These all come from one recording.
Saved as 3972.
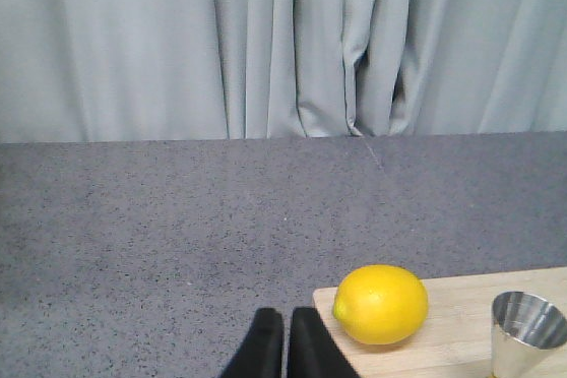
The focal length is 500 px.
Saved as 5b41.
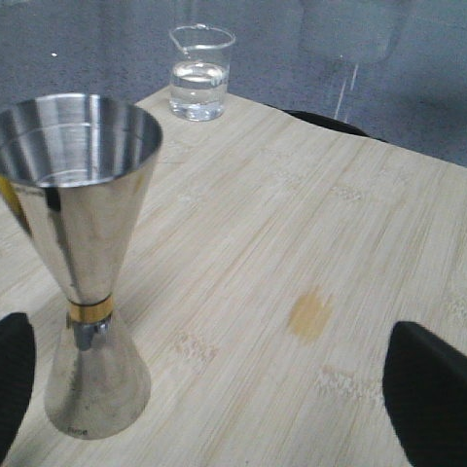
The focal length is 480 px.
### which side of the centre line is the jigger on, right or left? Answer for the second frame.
Left.

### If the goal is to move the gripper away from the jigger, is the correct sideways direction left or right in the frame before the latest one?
Left.

